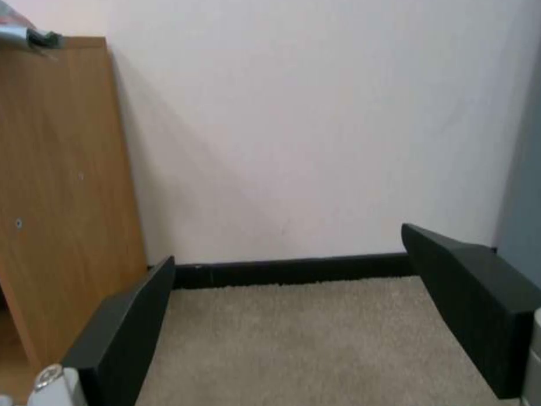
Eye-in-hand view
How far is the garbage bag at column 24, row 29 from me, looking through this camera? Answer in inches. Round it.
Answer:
11
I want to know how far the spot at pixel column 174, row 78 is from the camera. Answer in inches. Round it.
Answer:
22
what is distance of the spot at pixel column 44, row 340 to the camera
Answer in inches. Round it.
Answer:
15
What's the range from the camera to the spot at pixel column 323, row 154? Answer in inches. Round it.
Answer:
25
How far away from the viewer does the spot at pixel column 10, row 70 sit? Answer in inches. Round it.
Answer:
13
